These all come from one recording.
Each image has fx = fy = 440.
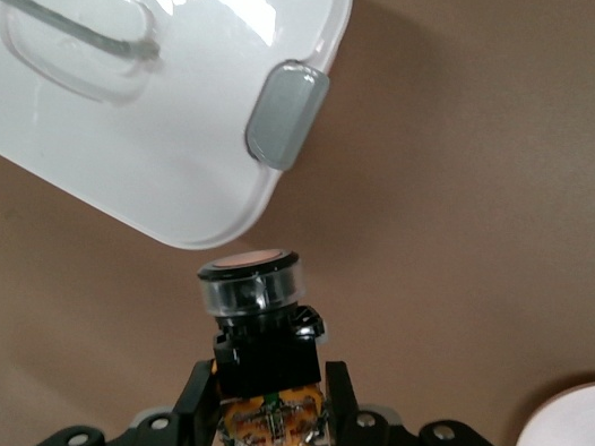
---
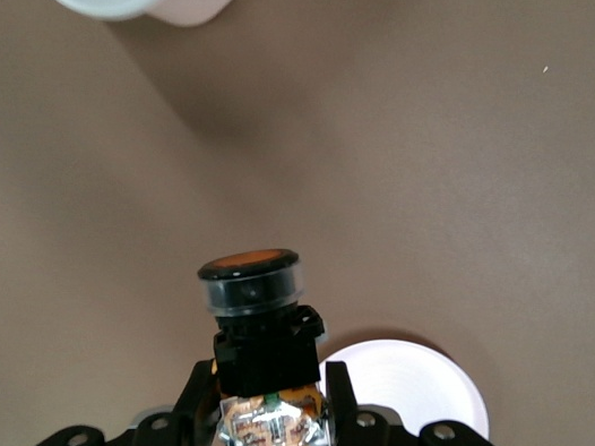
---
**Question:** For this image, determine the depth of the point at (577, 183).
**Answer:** Approximately 376 millimetres

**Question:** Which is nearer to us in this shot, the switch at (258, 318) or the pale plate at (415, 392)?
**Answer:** The switch

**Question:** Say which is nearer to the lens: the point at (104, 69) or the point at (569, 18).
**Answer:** The point at (569, 18)

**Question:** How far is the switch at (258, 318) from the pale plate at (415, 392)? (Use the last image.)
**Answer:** Approximately 346 millimetres

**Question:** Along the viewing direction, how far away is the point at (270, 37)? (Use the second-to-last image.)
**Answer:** Approximately 262 millimetres

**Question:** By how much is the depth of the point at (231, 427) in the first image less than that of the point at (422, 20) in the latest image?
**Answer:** 239 millimetres

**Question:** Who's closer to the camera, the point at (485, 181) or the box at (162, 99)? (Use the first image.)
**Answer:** The box at (162, 99)

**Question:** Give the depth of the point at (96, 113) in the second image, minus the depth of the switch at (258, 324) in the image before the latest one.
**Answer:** 304 millimetres

